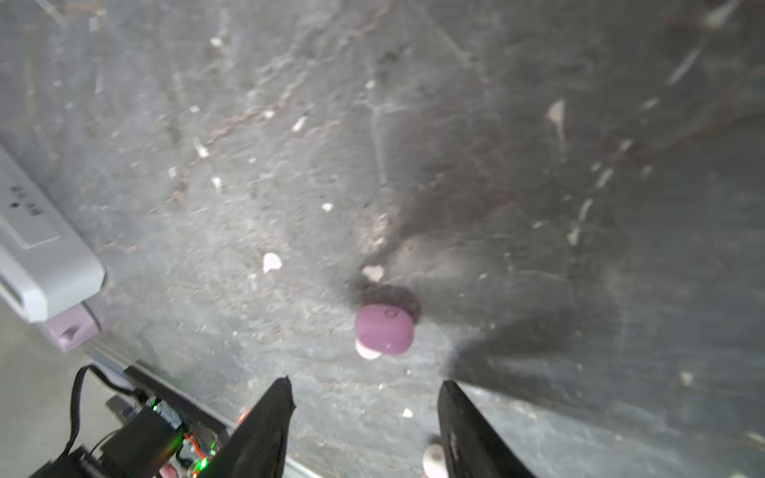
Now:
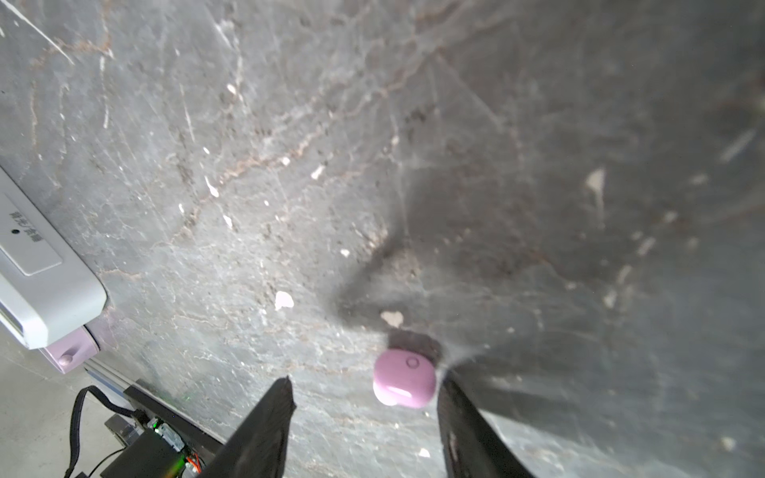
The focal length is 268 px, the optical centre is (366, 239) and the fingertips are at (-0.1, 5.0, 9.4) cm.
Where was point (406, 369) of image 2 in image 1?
[385, 321]
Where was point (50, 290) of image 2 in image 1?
[49, 263]
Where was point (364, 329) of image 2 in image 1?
[347, 287]
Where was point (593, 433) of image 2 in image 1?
[562, 378]
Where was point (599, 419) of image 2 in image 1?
[567, 362]
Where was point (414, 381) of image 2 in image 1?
[394, 335]
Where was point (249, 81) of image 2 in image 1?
[232, 32]
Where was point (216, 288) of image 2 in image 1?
[208, 254]
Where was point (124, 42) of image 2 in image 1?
[113, 1]
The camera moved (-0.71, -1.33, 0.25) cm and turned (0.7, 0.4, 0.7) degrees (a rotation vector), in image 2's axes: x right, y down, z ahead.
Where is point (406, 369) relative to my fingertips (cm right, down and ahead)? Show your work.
Same point in image 1: (385, 321)
Lens distortion: small, but non-square pixels can throw off triangulation
Estimated depth ≈ 9.0 cm
Right of the camera ≈ 1.4 cm
Down from the camera ≈ 4.1 cm
Offset = (right, down, depth) - fingertips = (1.4, 4.1, 9.0) - (-0.1, 5.0, 9.4) = (1.5, -0.9, -0.4) cm
Between the fingers? maybe
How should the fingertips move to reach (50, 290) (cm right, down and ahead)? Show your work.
Same point in image 1: (49, 263)
Lens distortion: small, but non-square pixels can throw off triangulation
Estimated depth ≈ 20.0 cm
Right of the camera ≈ -23.6 cm
Down from the camera ≈ 3.5 cm
Offset = (right, down, depth) - fingertips = (-23.6, 3.5, 20.0) - (-0.1, 5.0, 9.4) = (-23.5, -1.5, 10.6) cm
Between the fingers? no
